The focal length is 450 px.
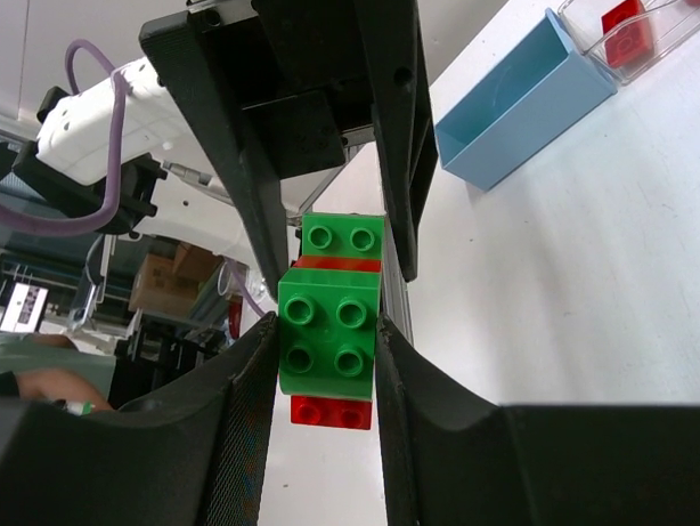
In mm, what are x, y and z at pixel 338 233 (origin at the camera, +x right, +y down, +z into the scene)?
(-5, -11, 169)

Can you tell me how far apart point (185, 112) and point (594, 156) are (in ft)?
1.277

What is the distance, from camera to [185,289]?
14.871 ft

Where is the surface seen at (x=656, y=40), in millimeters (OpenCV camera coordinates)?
(273, -198, 399)

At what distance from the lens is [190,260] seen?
436.2 cm

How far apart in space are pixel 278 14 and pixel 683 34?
0.395 m

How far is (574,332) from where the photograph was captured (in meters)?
0.389

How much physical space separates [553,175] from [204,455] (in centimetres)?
47.2

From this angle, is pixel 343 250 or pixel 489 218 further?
pixel 489 218

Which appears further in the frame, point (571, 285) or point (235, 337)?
point (235, 337)

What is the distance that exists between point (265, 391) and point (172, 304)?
15.025 feet

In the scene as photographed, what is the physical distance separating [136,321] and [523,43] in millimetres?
2944

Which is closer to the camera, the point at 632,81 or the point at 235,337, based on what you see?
the point at 632,81

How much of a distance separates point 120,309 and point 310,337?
5.284 m

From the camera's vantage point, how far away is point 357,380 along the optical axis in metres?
0.143

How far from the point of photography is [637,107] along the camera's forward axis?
0.402 m

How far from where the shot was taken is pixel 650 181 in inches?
14.66

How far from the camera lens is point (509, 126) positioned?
0.451 metres

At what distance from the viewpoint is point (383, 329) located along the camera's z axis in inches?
4.85

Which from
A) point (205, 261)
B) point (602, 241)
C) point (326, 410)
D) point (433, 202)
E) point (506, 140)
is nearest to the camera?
point (326, 410)

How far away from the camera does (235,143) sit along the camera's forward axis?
0.607 ft

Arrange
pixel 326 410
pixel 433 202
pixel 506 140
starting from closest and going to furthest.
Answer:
pixel 326 410
pixel 506 140
pixel 433 202

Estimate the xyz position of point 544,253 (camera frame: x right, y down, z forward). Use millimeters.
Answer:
(192, -9, 440)
